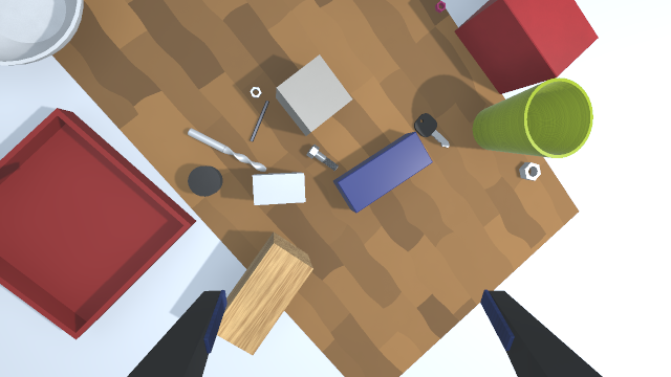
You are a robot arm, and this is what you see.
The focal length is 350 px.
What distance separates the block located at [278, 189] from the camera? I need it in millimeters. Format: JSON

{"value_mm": 325}

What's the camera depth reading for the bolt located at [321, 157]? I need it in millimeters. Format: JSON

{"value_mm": 360}

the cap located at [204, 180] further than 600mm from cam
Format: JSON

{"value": false}

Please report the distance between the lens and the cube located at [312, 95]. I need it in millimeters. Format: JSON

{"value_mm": 315}

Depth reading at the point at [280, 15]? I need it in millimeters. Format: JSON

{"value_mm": 352}

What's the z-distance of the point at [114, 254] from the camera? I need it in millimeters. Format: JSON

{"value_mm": 338}

